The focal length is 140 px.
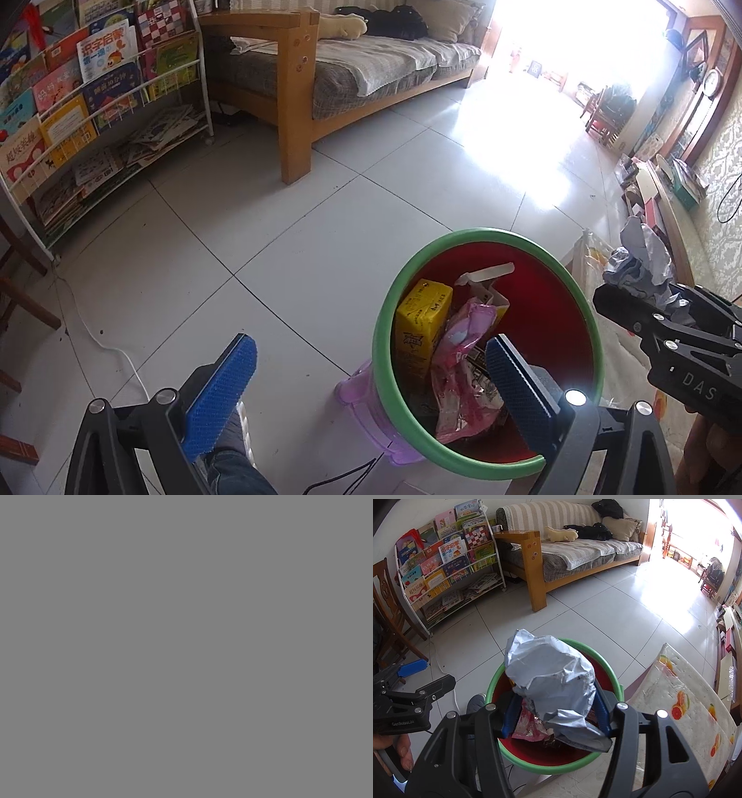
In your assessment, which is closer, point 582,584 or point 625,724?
point 625,724

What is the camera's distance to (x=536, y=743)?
0.25 meters

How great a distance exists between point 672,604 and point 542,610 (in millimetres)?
1404

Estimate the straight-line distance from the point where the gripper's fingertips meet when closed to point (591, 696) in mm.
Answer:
47

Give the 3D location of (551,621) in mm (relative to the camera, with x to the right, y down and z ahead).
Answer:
(-32, -150, 979)

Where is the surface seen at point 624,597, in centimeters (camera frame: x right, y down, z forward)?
(63.0, -41.9, 115.7)

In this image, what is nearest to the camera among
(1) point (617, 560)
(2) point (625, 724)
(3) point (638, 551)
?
(2) point (625, 724)

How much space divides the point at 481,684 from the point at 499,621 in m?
0.49

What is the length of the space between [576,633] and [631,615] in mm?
509

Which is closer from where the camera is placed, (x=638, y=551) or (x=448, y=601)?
(x=448, y=601)

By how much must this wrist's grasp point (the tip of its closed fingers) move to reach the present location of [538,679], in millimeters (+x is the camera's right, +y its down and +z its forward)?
(-12, -14, -42)

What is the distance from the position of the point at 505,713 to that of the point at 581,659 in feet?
0.20

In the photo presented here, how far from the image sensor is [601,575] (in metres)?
1.40

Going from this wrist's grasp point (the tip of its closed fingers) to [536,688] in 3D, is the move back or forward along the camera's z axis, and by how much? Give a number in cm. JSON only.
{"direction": "back", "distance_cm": 4.2}

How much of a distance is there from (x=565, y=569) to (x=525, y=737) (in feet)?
3.16

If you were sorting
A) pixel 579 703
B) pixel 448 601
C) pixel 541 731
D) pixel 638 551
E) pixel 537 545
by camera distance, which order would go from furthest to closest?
pixel 638 551 > pixel 448 601 > pixel 537 545 > pixel 541 731 > pixel 579 703

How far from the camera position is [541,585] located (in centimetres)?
91.4

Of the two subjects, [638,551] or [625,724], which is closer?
[625,724]

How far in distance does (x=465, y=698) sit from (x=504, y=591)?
1021mm

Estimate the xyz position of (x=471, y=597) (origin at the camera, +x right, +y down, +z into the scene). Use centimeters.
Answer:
(-78.1, -42.0, 108.4)

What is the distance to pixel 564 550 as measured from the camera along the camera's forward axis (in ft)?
2.93

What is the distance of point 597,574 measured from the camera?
4.634ft

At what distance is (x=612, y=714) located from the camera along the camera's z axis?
0.07m

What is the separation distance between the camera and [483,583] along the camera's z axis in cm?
115.2

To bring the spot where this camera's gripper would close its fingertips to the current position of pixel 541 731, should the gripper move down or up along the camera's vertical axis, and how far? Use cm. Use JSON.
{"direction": "down", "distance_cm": 13.0}

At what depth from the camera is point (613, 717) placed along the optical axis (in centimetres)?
7.1

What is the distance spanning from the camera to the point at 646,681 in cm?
25.8
